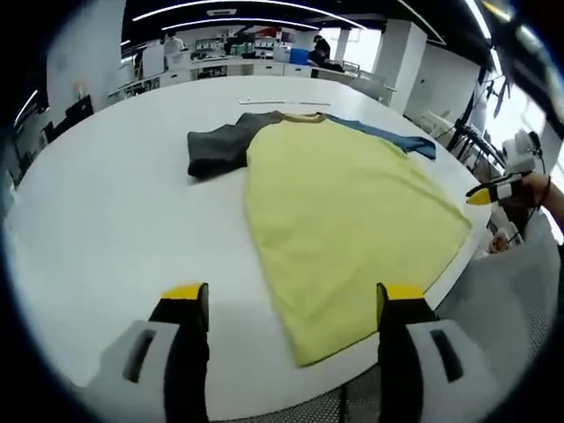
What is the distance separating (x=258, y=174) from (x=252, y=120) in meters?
0.164

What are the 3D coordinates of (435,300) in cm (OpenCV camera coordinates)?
(16.8, 10.6, 14.6)

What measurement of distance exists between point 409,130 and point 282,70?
2.005 metres

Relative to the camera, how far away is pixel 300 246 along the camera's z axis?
17.1 centimetres

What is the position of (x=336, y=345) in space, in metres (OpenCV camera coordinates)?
(0.036, 0.106, 0.113)

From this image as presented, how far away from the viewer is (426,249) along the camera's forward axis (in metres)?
0.187

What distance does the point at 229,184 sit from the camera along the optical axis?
219 millimetres

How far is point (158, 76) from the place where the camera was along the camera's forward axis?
122.5 cm

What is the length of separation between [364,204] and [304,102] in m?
0.427

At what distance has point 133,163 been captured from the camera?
22.8 cm

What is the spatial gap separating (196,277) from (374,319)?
158 millimetres

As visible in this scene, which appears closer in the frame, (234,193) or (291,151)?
(234,193)

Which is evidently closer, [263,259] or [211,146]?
[263,259]

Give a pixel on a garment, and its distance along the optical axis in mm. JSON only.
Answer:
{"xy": [340, 203], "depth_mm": 216}

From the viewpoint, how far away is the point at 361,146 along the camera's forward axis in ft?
1.090

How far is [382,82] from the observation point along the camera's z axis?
2072 mm

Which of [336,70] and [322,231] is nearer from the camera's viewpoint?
[322,231]

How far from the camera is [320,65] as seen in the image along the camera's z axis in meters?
2.101
